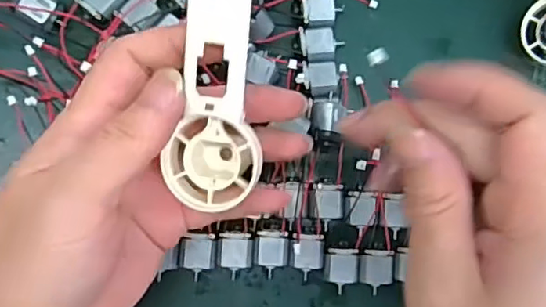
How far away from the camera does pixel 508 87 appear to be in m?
0.18

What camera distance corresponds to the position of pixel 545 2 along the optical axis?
1.075 ft

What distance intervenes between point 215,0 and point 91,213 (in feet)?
0.30

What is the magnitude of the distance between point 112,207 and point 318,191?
0.14 meters

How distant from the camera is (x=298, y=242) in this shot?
1.052 feet

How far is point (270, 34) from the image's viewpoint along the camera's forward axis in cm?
32.8

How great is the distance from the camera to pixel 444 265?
0.632 ft

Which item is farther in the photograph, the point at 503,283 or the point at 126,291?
the point at 126,291

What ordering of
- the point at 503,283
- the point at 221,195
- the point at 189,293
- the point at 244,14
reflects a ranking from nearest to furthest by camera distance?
the point at 503,283, the point at 244,14, the point at 221,195, the point at 189,293

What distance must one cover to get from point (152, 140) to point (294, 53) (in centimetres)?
14.1

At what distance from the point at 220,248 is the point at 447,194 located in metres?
0.16

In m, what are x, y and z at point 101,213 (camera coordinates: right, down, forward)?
(-0.058, 0.021, 0.206)

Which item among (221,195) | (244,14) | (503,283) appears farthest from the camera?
(221,195)

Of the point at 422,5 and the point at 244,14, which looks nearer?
the point at 244,14

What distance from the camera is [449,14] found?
1.136 feet

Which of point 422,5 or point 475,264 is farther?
point 422,5

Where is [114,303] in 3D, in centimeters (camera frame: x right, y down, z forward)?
(-6.7, 6.4, 25.3)

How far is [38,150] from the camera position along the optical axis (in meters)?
0.22

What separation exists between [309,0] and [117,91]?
141mm

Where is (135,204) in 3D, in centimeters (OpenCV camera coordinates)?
(-5.8, 2.2, 25.4)

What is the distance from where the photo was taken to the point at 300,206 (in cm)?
32.1

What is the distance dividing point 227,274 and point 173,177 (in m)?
0.10

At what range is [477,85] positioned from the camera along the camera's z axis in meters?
0.19
